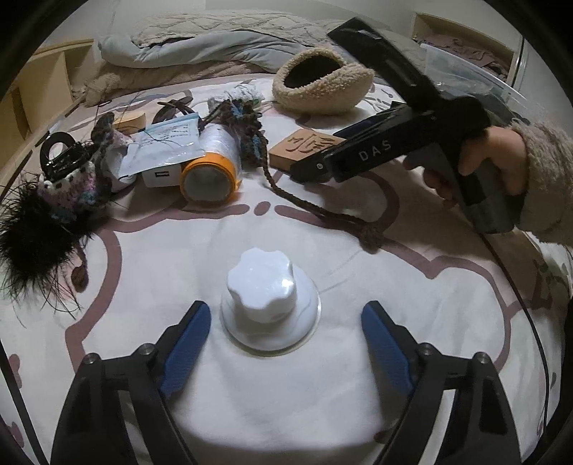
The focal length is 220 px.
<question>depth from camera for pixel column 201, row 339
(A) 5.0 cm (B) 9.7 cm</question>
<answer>(B) 9.7 cm</answer>
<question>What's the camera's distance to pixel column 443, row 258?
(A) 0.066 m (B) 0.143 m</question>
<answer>(B) 0.143 m</answer>
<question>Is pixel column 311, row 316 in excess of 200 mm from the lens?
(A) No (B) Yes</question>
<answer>(A) No</answer>
